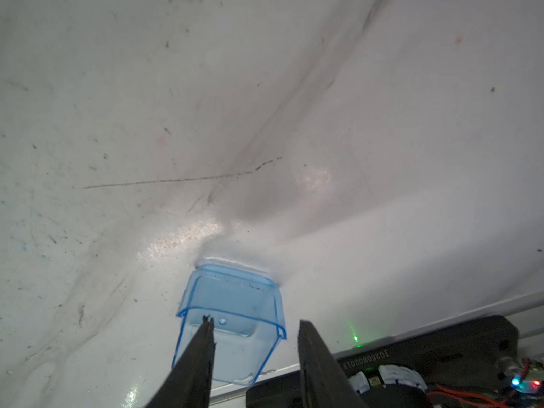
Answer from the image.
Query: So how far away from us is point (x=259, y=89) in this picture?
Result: Around 10.0 cm.
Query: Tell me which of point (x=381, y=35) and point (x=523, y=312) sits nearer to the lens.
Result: Point (x=381, y=35) is closer to the camera.
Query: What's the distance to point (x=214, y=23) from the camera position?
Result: About 8.9 cm from the camera.
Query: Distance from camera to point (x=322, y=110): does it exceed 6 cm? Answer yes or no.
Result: yes
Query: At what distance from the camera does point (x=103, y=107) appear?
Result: Around 9.7 cm.
